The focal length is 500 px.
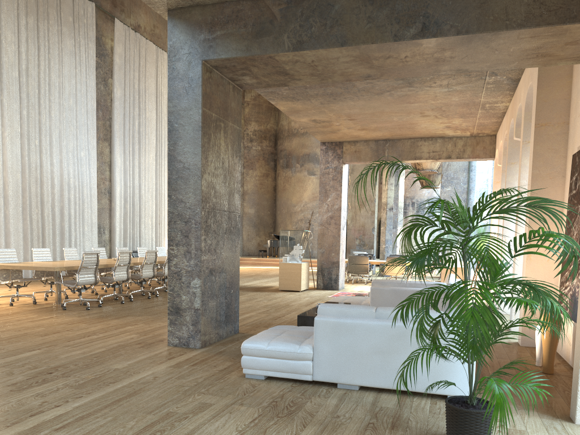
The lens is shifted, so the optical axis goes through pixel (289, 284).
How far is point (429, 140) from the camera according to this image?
39.9 feet

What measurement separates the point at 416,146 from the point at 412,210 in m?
13.5

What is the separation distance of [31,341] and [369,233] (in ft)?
50.0

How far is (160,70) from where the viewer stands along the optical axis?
1954cm

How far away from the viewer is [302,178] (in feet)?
88.5

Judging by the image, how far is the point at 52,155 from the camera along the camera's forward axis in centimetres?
1450

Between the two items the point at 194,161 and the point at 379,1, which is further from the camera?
the point at 194,161

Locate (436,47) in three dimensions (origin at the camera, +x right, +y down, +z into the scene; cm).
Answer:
(148, -240, 502)

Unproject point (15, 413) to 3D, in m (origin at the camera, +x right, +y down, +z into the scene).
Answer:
(-1.98, 0.93, 3.59)

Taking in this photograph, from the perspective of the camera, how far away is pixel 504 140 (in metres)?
9.86

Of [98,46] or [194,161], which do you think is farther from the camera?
[98,46]

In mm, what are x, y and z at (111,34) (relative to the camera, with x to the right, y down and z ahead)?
(-6080, -8552, 16990)

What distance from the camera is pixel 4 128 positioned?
1291 cm

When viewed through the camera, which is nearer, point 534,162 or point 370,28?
point 370,28

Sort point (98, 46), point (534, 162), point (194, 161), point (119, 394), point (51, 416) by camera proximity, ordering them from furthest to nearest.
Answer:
point (98, 46), point (534, 162), point (194, 161), point (119, 394), point (51, 416)

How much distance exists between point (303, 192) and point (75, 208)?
14.0 metres

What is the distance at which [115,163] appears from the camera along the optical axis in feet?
56.5

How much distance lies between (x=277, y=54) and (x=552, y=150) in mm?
3545

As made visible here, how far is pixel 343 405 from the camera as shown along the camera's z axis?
3915mm

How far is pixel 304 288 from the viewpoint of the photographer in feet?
41.9

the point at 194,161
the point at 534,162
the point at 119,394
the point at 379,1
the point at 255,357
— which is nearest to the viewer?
the point at 119,394

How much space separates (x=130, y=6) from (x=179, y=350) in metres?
16.8

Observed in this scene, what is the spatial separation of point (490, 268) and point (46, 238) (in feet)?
46.8
